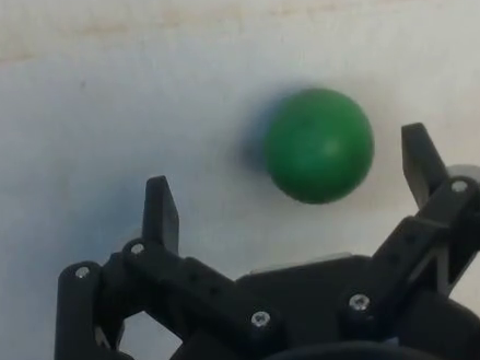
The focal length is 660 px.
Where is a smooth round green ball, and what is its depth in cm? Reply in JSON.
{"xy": [318, 140], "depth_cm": 23.5}
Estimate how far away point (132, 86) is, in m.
0.255
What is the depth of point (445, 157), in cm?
28.1
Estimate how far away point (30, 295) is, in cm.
30.9
